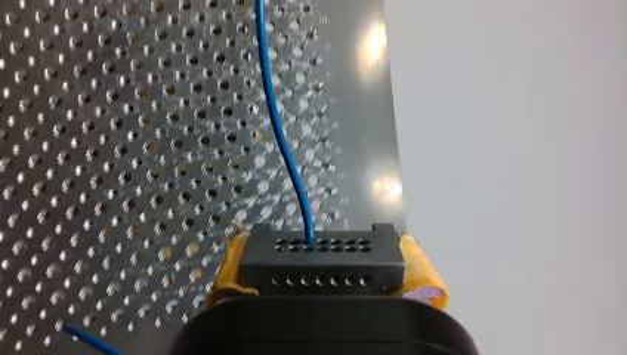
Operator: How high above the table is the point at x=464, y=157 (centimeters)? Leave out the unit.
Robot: 0.0
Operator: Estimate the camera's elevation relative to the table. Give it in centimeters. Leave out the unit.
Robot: 35.9
